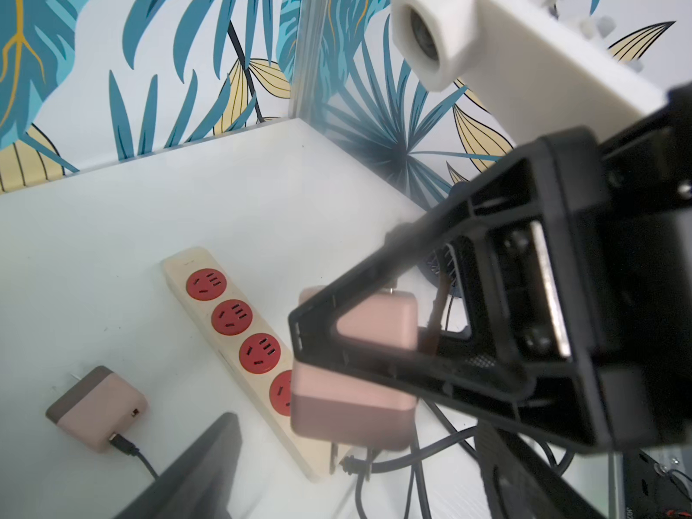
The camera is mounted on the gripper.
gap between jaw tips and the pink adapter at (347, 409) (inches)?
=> 0.3 inches.
